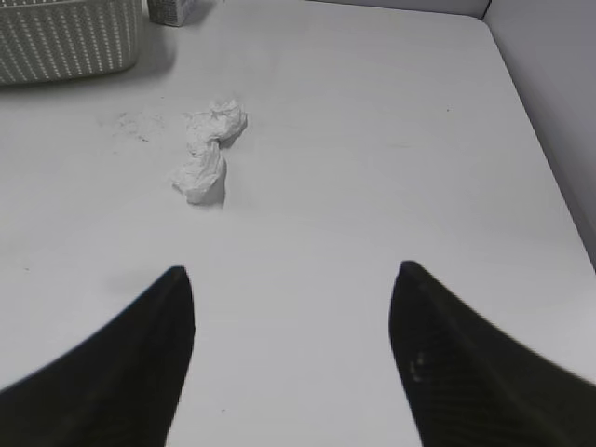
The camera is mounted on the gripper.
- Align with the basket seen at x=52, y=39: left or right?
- Left.
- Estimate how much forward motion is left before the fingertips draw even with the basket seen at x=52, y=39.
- The basket seen at x=52, y=39 is 37.7 centimetres ahead.
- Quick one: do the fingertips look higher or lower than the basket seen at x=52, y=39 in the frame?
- In the frame, the fingertips appear lower than the basket seen at x=52, y=39.
